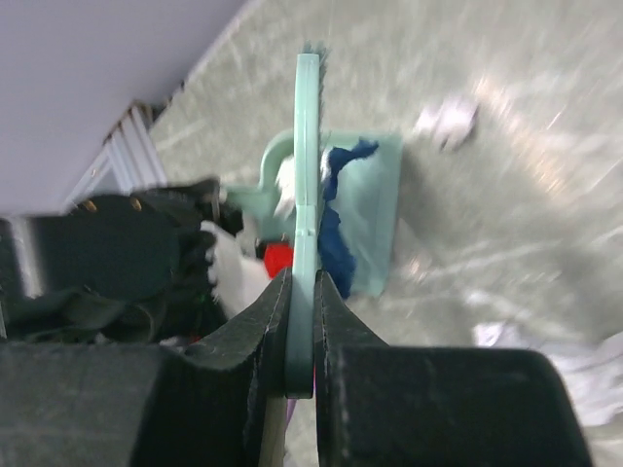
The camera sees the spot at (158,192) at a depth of 31.4 cm.
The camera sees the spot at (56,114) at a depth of 49.6 cm.
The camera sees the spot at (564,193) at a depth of 28.2 cm.
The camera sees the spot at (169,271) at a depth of 19.1 cm.
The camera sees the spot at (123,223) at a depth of 18.2 cm.
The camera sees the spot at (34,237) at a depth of 15.4 cm.
